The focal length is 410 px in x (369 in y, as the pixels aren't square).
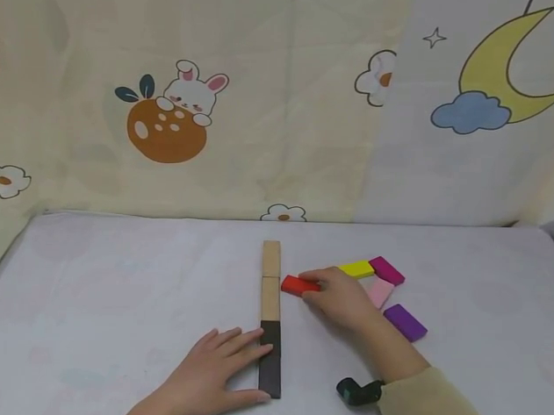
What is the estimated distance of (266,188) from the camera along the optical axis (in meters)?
0.748

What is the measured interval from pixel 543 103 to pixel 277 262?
478 millimetres

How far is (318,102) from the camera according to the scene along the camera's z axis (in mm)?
619

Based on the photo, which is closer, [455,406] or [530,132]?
[455,406]

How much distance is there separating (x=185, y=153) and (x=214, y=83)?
0.152m

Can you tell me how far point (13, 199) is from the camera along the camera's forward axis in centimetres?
71.9

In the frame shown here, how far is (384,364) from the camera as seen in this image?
51.0 cm

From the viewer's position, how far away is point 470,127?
25.87 inches

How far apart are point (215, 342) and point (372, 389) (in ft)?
0.705

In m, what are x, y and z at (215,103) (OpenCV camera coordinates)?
(-0.092, -0.170, 0.602)

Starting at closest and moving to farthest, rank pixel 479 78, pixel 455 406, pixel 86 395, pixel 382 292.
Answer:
pixel 455 406 < pixel 86 395 < pixel 479 78 < pixel 382 292

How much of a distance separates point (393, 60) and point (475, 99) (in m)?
0.141

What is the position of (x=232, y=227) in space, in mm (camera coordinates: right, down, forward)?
(-87, 43, 785)

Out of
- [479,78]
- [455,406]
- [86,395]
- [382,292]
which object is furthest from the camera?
[382,292]

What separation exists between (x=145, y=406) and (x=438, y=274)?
1.670 feet

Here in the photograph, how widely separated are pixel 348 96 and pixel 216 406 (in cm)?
50.1

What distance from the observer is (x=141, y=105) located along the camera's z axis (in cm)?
61.3

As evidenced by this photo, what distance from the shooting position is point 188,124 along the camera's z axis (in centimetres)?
62.2

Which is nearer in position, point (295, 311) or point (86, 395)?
point (86, 395)

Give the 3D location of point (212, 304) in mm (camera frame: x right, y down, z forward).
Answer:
(-103, 173, 642)

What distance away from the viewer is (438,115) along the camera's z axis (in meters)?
0.647

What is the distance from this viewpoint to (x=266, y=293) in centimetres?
66.2
